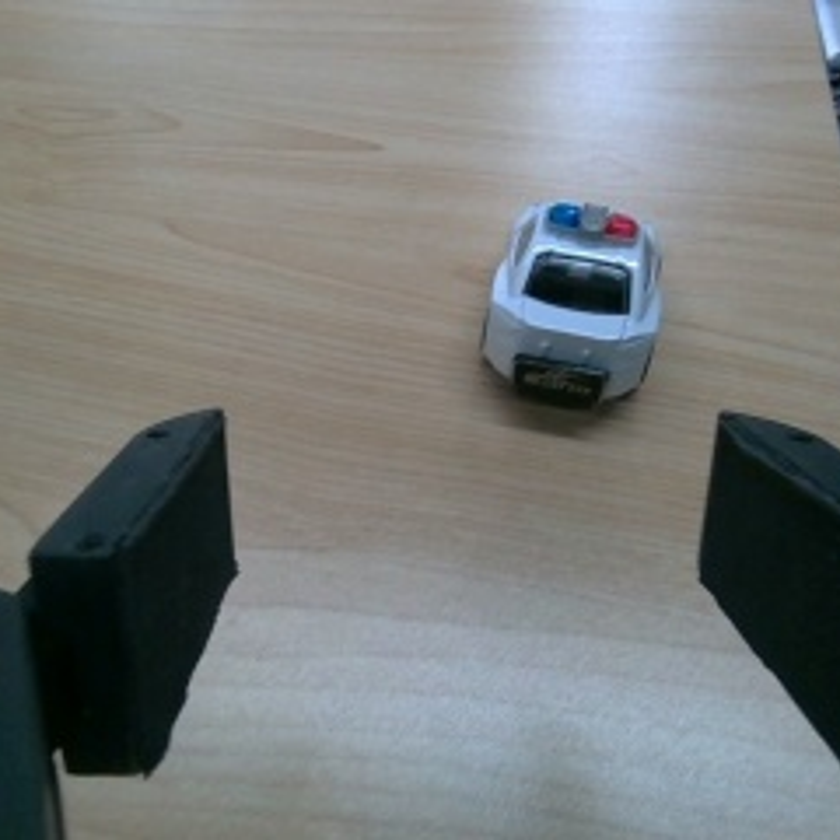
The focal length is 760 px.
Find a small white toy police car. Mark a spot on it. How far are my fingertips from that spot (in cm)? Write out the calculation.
Where the fingertips would meet: at (461, 463), depth ≈ 11.2 cm
Small white toy police car: at (575, 292), depth ≈ 17.6 cm
Ahead = object depth − fingertip depth = 17.6 − 11.2 = 6.4 cm
Right of the fingertips ≈ 3.1 cm
Down from the fingertips ≈ -3.6 cm
Straight-line distance = √(ahead² + right² + down²) = √(6.4² + 3.1² + (-3.6)²) = 8.0 cm
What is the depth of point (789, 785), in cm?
14.1
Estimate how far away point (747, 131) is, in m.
0.258
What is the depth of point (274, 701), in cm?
15.0
